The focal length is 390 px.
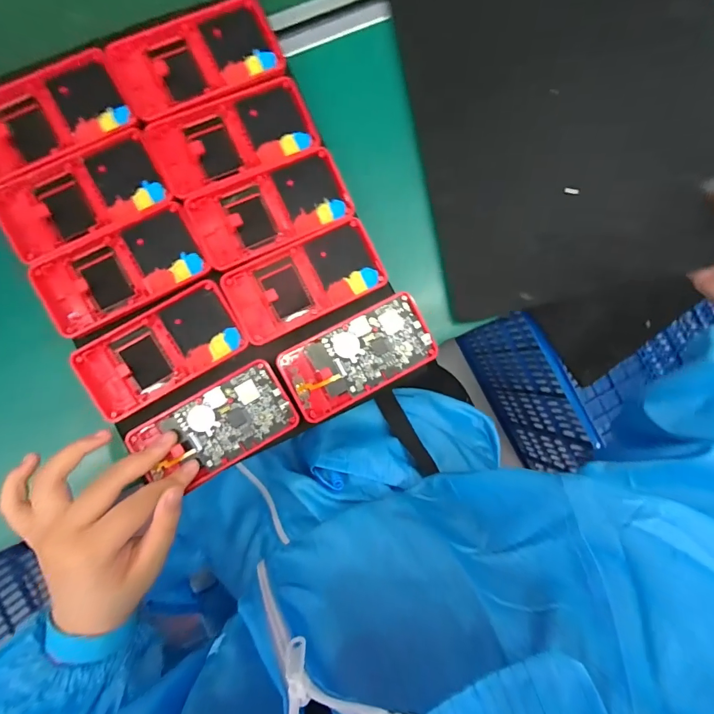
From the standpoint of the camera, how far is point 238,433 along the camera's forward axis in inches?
12.17

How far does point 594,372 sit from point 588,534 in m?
0.619

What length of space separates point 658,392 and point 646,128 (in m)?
0.221

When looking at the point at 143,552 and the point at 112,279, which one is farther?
the point at 112,279

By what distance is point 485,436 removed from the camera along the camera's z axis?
525 millimetres

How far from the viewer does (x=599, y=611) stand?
20.0cm

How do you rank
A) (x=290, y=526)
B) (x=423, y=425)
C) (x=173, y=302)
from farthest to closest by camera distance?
(x=423, y=425)
(x=290, y=526)
(x=173, y=302)

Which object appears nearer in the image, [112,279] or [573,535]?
[573,535]

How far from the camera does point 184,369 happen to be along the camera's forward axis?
307 mm

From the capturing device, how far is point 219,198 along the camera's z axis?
31.4 centimetres

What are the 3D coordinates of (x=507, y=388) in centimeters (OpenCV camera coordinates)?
(39.1, 8.2, 101.9)

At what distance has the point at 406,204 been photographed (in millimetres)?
351

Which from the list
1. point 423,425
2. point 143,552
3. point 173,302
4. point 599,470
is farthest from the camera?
point 423,425

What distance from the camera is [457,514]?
0.988 ft

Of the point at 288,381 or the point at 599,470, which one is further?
the point at 599,470

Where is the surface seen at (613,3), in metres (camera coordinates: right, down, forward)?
(0.203, -0.280, 0.311)

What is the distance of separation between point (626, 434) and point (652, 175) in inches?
9.84

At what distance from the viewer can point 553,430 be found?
0.907 m

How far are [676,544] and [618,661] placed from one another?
2.81 inches

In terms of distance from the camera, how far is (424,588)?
23.7 cm

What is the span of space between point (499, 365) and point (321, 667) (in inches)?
34.56

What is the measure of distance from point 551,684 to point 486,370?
96.3cm

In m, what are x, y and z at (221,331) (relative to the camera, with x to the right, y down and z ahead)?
(-0.107, -0.020, 0.310)
